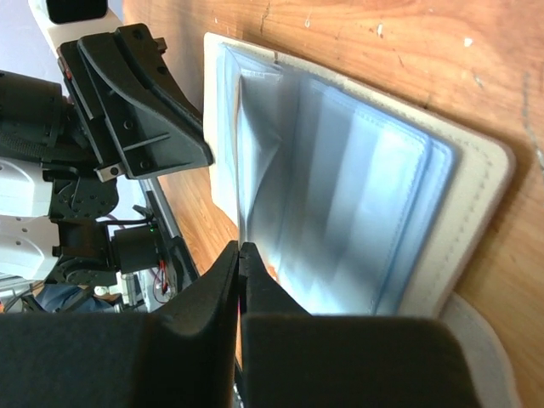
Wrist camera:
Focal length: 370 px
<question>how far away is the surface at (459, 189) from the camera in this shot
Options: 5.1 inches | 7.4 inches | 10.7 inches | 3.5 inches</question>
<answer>3.5 inches</answer>
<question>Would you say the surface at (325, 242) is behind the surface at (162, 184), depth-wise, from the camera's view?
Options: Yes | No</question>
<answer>No</answer>
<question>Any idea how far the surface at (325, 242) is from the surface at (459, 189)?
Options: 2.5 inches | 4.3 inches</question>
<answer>2.5 inches</answer>
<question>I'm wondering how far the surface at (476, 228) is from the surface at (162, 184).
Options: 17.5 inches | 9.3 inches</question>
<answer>17.5 inches</answer>
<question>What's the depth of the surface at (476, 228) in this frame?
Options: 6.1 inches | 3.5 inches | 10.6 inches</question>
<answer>3.5 inches</answer>
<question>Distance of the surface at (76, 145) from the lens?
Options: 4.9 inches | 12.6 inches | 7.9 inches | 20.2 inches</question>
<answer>12.6 inches</answer>
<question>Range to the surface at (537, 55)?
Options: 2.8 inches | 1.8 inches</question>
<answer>2.8 inches</answer>
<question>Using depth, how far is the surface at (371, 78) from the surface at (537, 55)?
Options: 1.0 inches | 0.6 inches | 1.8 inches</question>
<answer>1.8 inches</answer>
